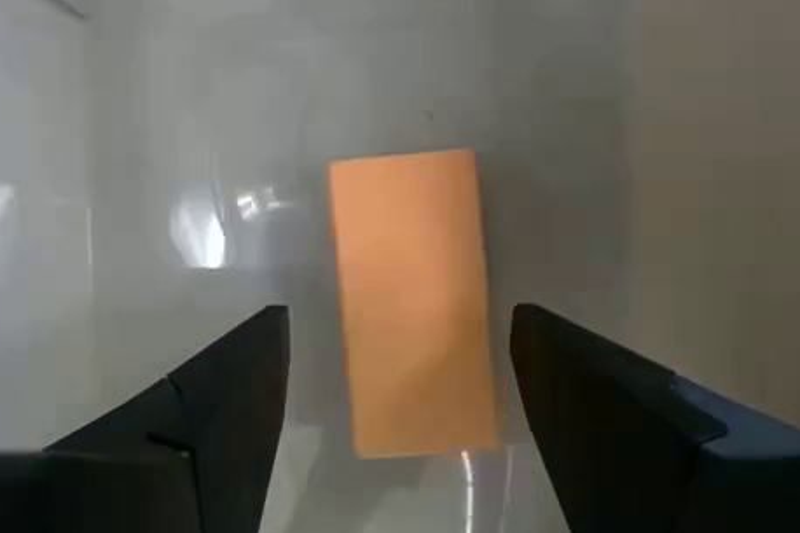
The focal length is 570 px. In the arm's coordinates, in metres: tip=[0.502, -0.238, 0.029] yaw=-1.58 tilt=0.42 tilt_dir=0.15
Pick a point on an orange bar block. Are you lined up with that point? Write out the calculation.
Orange bar block: pixel (407, 299)
Going straight down, the gripper lands at: (415, 335)
Error right in the image: about -0.001 m
Error up in the image: about 0.007 m
Image right, in the arm's axes = (cos(yaw), sin(yaw)) = (cos(-1.58), sin(-1.58)) = (-0.009, -1.000)
Image up, in the arm's axes = (-sin(yaw), cos(yaw)) = (1.000, -0.009)
Move = error right * image right + error up * image up = -0.001 * (-0.009, -1.000) + 0.007 * (1.000, -0.009) = (0.007, 0.001) m
Target = tip + move = (0.502, -0.238) + (0.007, 0.001) = (0.509, -0.237) m
Length of the move = sqrt(0.007^2 + 0.001^2) = 0.007 m
Lined up (within 0.02 m)? 0.007 < 0.02, so yes
